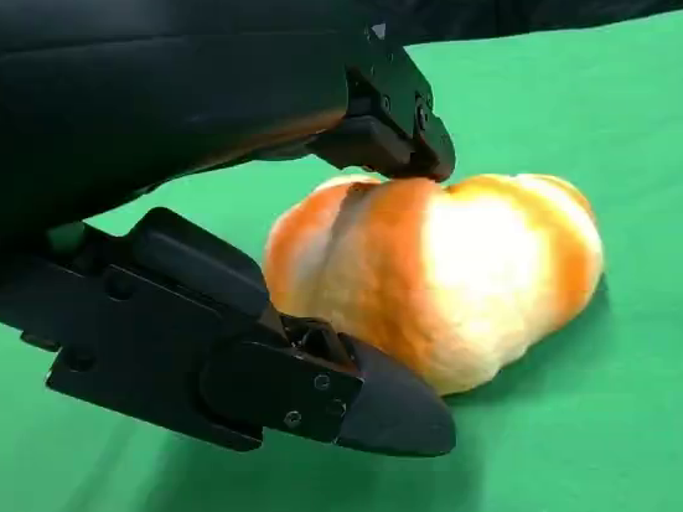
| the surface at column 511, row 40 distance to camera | 0.397 m |
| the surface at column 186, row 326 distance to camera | 0.082 m |
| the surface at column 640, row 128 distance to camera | 0.241 m |
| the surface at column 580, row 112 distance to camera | 0.272 m |
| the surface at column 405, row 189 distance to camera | 0.130 m |
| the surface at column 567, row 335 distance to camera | 0.147 m |
